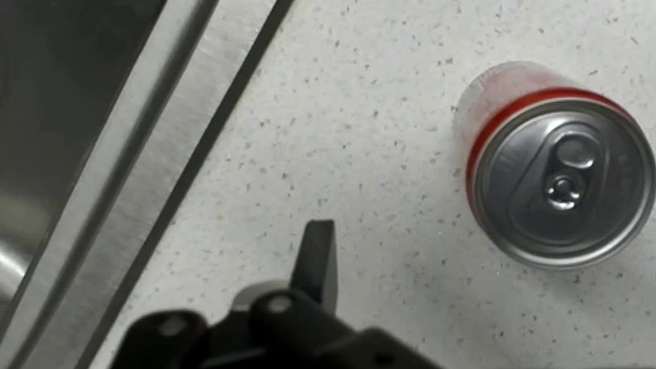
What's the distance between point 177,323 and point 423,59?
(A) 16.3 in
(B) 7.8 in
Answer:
B
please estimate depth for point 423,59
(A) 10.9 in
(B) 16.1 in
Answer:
A
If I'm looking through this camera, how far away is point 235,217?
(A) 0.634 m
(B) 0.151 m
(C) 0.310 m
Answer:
C
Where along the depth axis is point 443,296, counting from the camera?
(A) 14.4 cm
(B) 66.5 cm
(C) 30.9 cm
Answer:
C
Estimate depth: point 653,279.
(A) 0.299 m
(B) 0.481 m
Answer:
A
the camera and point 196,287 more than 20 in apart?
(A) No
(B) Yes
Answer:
A
